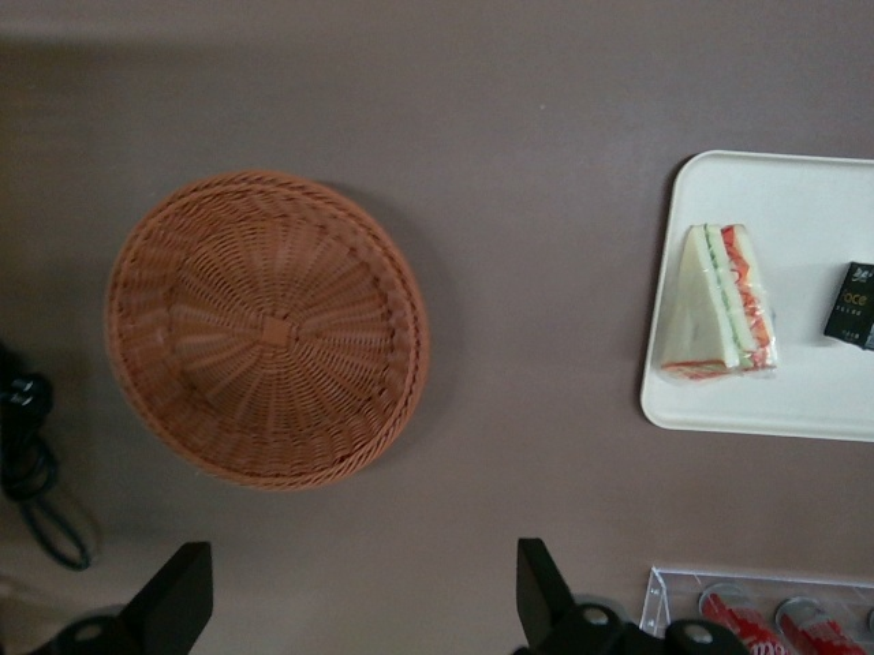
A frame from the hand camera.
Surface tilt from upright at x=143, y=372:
33 degrees
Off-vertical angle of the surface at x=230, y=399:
79 degrees
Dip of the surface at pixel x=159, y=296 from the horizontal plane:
47 degrees
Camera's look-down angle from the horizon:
78 degrees
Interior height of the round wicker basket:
4.9 centimeters
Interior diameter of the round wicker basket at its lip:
27.3 centimeters
